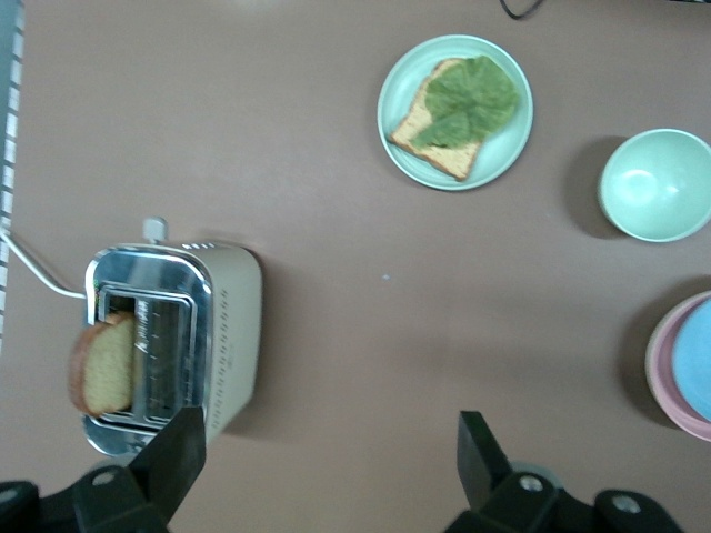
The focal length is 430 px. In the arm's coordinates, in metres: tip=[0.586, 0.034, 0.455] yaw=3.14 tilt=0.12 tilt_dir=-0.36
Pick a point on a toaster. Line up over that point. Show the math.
Toaster: at (191, 294)
Where the gripper would land: (389, 299)
Offset right in the picture ~ -0.203 m
Offset up in the picture ~ 0.028 m
Picture right, in the arm's axes = (cos(yaw), sin(yaw)) = (cos(3.14), sin(3.14)) = (-1.000, 0.002)
Picture up, in the arm's axes = (-sin(yaw), cos(yaw)) = (-0.002, -1.000)
Move = offset right * picture right + offset up * picture up = -0.203 * (-1.000, 0.002) + 0.028 * (-0.002, -1.000) = (0.203, -0.028) m
New position = tip + move = (0.586, 0.034) + (0.203, -0.028) = (0.789, 0.006) m
Length of the move = sqrt(0.203**2 + (-0.028)**2) = 0.205 m
Already lined up (within 0.02 m)? 0.205 >= 0.02, so no
